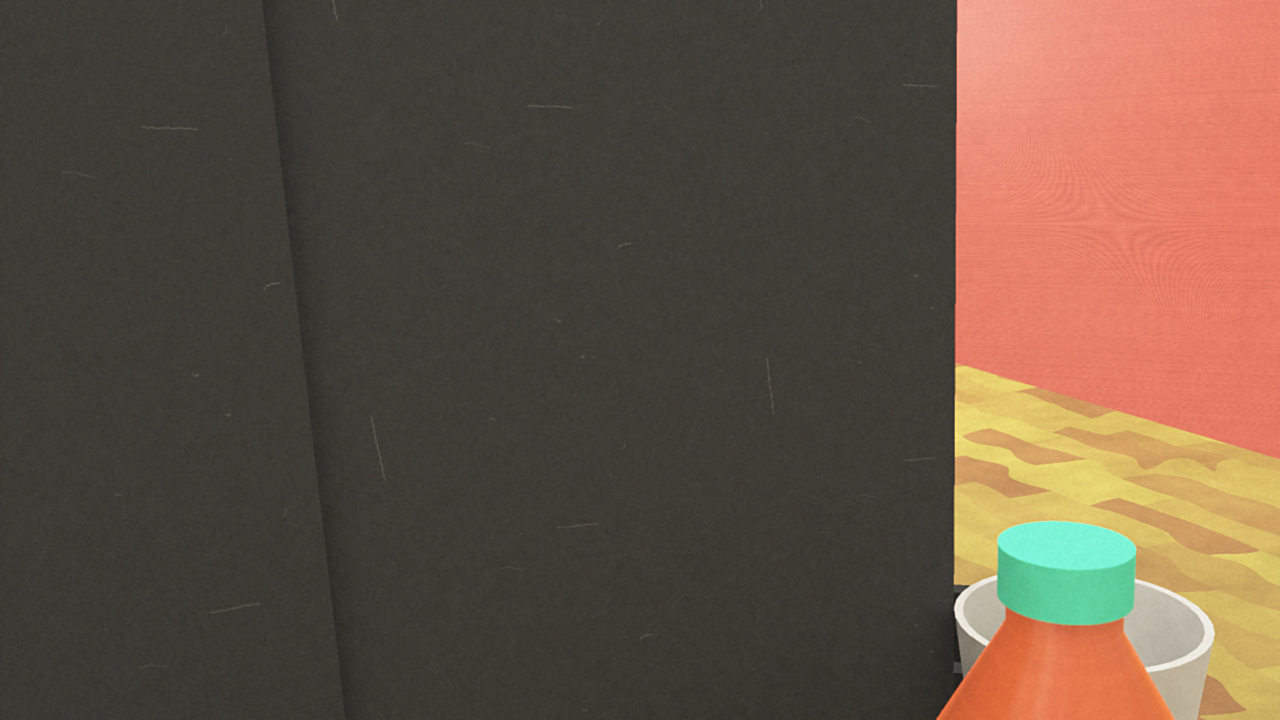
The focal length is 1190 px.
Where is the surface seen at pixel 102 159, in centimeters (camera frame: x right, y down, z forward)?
(-13.2, -4.9, 29.4)

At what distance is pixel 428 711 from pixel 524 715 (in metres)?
0.032

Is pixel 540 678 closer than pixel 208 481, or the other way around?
pixel 208 481

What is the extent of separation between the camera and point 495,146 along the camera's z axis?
34.7 cm

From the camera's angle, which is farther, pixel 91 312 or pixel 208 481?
pixel 208 481

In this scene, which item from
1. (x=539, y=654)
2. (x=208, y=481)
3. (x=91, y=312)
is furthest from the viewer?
(x=539, y=654)

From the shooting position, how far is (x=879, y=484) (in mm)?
423

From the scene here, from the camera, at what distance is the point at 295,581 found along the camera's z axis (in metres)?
0.340

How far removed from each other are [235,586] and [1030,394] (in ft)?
3.109

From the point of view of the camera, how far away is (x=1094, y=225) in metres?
3.281

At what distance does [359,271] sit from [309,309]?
0.018m

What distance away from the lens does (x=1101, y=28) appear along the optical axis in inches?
124.65

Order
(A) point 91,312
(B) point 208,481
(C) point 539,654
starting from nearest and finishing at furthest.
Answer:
(A) point 91,312, (B) point 208,481, (C) point 539,654

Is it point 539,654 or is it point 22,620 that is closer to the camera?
point 22,620

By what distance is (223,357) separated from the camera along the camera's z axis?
1.046ft

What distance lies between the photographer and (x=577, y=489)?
0.378 meters

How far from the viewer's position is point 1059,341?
11.120 ft

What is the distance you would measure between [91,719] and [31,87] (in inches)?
6.35

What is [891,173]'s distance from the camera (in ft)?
1.318

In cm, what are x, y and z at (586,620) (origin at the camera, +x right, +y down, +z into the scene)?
(-1.7, 8.4, 38.7)

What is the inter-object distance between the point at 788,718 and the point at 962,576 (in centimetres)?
34.2

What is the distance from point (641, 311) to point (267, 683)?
0.509 ft

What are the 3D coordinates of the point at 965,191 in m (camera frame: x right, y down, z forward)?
(0.930, -0.481, 3.412)
